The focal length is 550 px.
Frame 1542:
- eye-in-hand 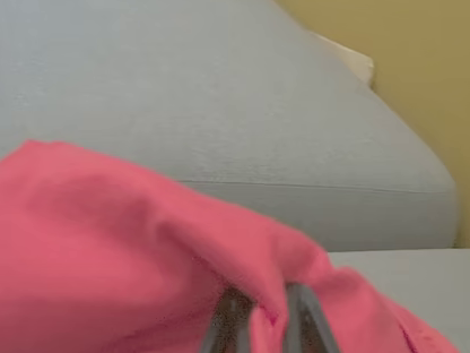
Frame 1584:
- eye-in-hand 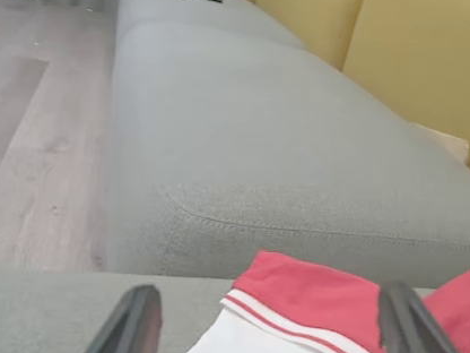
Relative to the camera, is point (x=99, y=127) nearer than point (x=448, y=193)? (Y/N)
N
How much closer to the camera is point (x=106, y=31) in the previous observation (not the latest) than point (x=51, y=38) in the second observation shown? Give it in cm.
192.6
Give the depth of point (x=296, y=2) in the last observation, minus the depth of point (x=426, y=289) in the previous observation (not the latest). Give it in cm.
170.8
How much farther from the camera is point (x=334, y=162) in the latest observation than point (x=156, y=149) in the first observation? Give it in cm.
19.4
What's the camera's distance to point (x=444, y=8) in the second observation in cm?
119.0
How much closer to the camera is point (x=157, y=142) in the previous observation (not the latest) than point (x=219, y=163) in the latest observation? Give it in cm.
13.2
